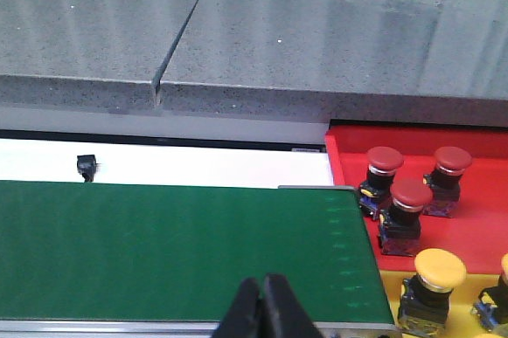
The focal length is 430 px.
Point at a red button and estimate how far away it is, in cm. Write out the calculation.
Location: (386, 158)
Edges: (368, 158), (403, 158)
Apparent span = 403 - 368 = 35 px
Physical span: about 3.6 cm
Depth = focal length * physical span / apparent span = 430 * 3.6 / 35 = 44.2 cm
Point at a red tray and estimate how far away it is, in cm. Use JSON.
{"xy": [496, 220], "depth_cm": 49.1}
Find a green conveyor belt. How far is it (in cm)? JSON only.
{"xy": [74, 251], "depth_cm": 34.1}
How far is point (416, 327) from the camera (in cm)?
36.3
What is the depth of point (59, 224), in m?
0.363
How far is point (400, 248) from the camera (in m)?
0.433
